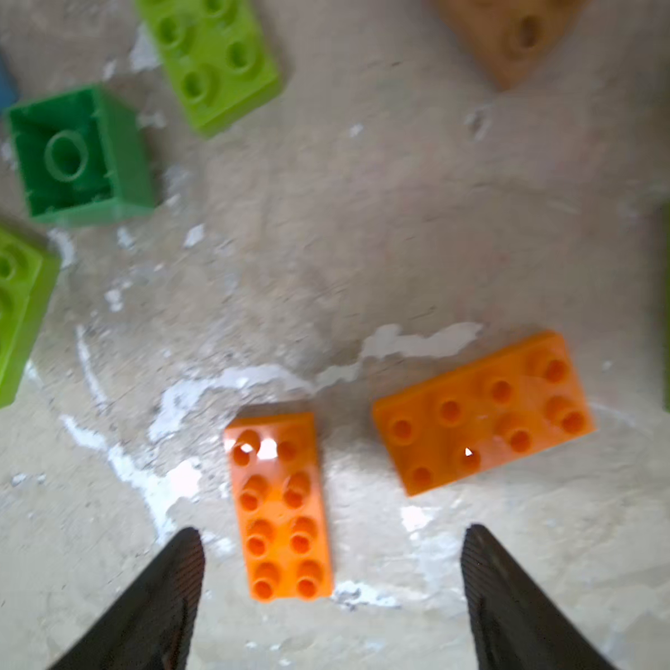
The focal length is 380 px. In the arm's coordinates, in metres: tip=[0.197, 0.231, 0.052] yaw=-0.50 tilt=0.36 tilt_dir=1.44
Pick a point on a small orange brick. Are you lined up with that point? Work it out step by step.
Small orange brick: at (282, 504)
Going straight down, the gripper lands at: (348, 462)
Gap right in the image ≈ -0.022 m
Gap up in the image ≈ -0.008 m
Image right, in the arm's axes = (cos(yaw), sin(yaw)) = (cos(-0.50), sin(-0.50)) = (0.878, -0.479)
Image up, in the arm's axes = (-sin(yaw), cos(yaw)) = (0.479, 0.878)
Move = gap right × image right + gap up × image up = -0.022 × (0.878, -0.479) + (-0.008) × (0.479, 0.878) = (-0.023, 0.004) m
Goal = tip + move = (0.197, 0.231) + (-0.023, 0.004) = (0.174, 0.235) m
Length of the move = √((-0.023)² + 0.004²) = 0.023 m
Lined up (within 0.02 m)? 0.023 ≥ 0.02, so no
